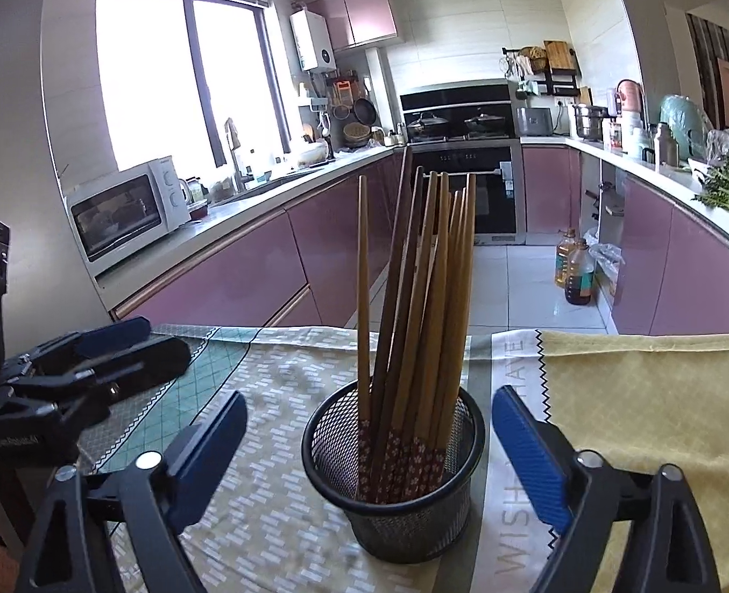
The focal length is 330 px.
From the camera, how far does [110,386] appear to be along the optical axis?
8.9cm

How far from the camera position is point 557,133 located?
6.473ft

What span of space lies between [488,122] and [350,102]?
1184 millimetres

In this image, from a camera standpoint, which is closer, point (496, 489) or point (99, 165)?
point (496, 489)

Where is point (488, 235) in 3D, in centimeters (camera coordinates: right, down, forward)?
(91.6, -45.7, 229.5)

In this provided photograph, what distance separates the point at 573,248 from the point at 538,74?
1.601 metres

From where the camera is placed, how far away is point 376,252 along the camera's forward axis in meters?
2.042

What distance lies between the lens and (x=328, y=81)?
7.720 ft

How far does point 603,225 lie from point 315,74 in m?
2.302

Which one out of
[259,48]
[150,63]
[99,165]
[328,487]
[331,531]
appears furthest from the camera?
[259,48]

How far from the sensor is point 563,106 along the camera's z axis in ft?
6.464

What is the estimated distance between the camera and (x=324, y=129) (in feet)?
7.419

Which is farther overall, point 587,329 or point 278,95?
point 278,95

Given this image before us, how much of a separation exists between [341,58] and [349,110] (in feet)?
1.769

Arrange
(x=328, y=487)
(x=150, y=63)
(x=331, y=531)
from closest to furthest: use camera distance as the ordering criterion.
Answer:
(x=328, y=487), (x=331, y=531), (x=150, y=63)

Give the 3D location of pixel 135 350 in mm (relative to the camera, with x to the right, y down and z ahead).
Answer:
(-91, 21, 108)

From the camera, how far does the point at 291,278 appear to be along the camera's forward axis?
46.99 inches

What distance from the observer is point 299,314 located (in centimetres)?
123.8

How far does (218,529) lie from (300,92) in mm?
2532

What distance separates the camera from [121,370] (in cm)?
9.6

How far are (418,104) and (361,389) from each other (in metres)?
2.732

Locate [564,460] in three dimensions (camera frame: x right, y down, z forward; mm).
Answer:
(52, 42, 67)

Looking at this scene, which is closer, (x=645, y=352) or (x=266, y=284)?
(x=645, y=352)
